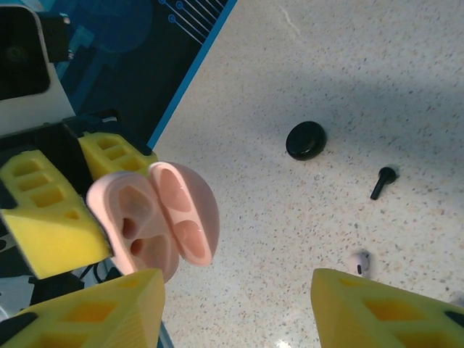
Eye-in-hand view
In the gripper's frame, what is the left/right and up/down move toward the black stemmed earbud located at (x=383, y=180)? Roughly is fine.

To line the gripper up with the black stemmed earbud located at (x=383, y=180) in its own frame, it should move 13 centimeters right and 4 centimeters down.

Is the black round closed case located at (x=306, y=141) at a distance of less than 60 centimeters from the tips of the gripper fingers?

Yes.

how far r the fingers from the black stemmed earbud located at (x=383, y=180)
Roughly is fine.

About 21 centimeters from the black stemmed earbud located at (x=383, y=180).

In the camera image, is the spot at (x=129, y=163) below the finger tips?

No.

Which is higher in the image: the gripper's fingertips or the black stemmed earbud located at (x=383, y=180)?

The black stemmed earbud located at (x=383, y=180) is higher in the image.

